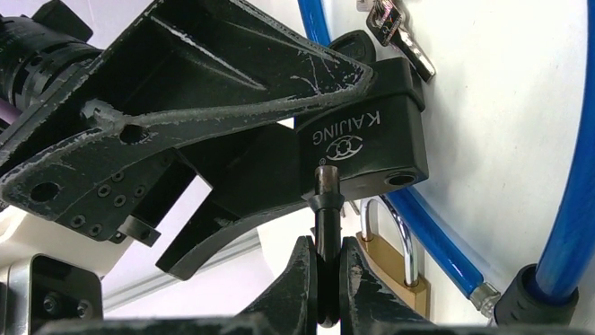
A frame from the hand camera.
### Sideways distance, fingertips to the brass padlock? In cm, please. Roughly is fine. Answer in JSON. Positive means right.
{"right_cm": 4}

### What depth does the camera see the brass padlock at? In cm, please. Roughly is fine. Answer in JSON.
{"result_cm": 24}

